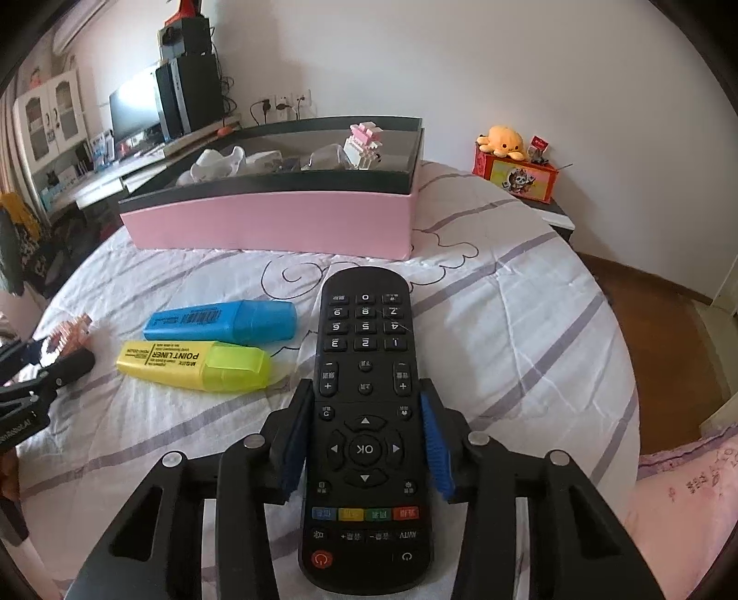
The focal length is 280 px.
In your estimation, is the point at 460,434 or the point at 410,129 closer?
the point at 460,434

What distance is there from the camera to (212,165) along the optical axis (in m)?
0.216

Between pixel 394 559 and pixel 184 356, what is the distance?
0.125m

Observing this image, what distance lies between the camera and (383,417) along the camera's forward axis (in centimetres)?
9.7

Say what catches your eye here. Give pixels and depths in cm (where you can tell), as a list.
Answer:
- pink pillow (692,499)
- blue highlighter (222,321): 13.2 cm
- black remote (365,333): 12.4 cm
- yellow highlighter (194,365): 11.7 cm
- orange plush toy (503,141): 80.5 cm

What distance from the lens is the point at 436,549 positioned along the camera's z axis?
72 mm

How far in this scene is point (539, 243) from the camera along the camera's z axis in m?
0.188

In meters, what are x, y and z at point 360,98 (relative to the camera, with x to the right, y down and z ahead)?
(-0.012, -0.907, 0.929)

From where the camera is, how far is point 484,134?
948 mm

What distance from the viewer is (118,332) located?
0.146m

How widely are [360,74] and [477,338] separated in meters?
1.228

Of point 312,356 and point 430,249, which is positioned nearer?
point 312,356

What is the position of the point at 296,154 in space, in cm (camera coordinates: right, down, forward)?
(-9.2, -22.4, 34.2)

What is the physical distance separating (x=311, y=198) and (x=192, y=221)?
0.108 meters

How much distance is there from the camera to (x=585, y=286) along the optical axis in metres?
0.155

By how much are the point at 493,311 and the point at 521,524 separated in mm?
108

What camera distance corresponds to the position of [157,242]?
210 mm
